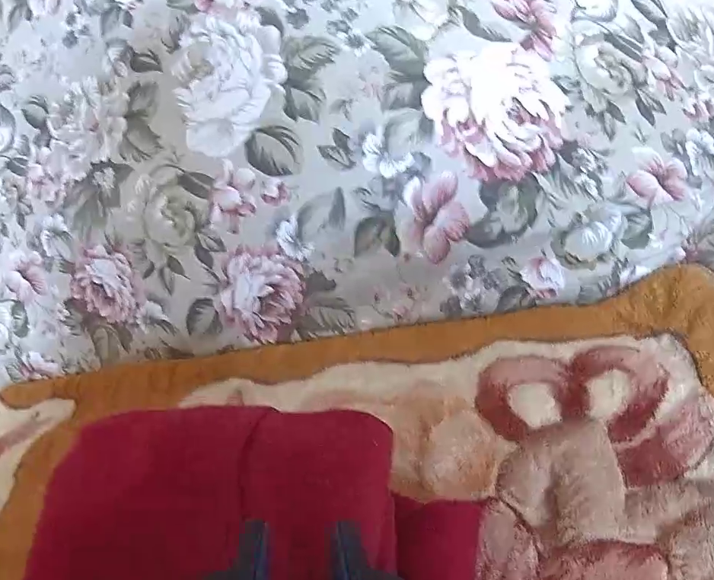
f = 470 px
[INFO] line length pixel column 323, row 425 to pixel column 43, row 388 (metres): 0.390
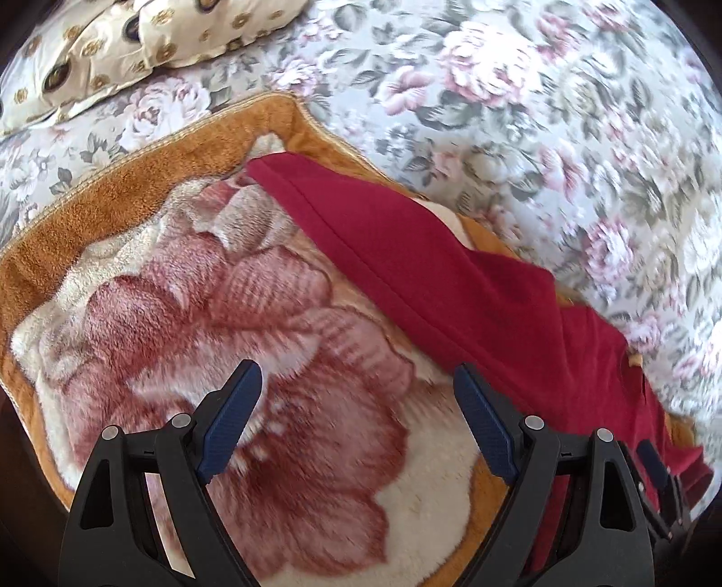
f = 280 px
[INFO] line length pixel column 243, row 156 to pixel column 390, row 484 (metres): 0.335
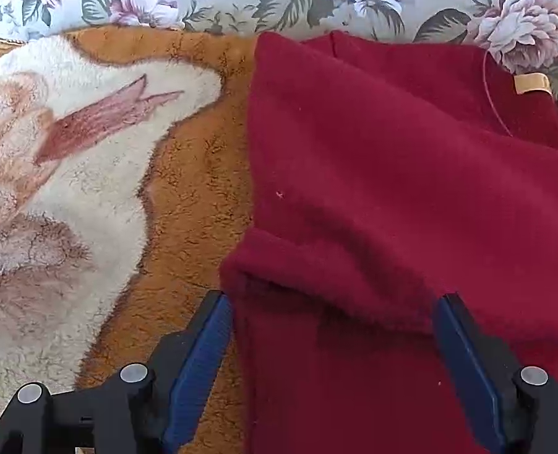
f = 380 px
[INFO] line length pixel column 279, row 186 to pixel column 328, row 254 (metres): 0.036
